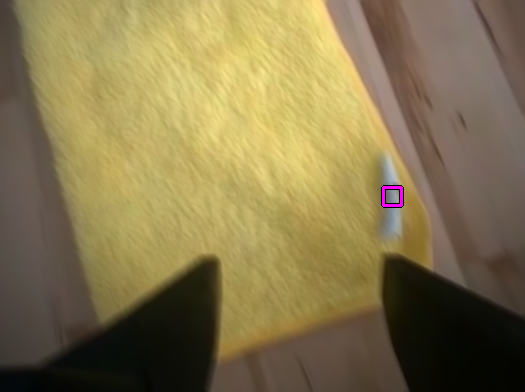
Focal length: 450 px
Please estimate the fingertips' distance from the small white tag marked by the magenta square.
About 82mm
